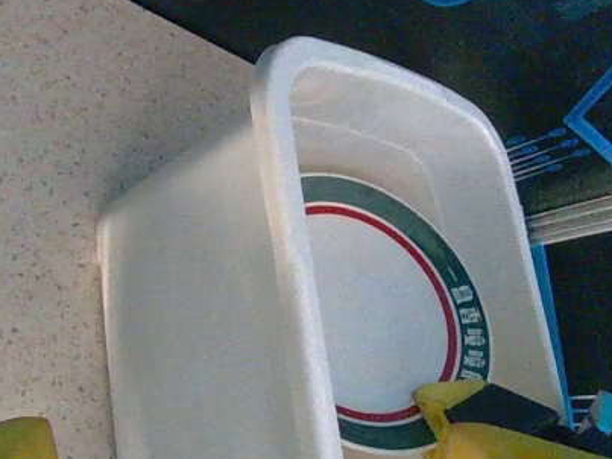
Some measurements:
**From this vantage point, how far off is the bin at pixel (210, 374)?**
10.5 inches

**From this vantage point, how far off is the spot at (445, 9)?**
19.0 inches

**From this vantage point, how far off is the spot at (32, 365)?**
12.1 inches

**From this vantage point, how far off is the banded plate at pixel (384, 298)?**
14.4 inches

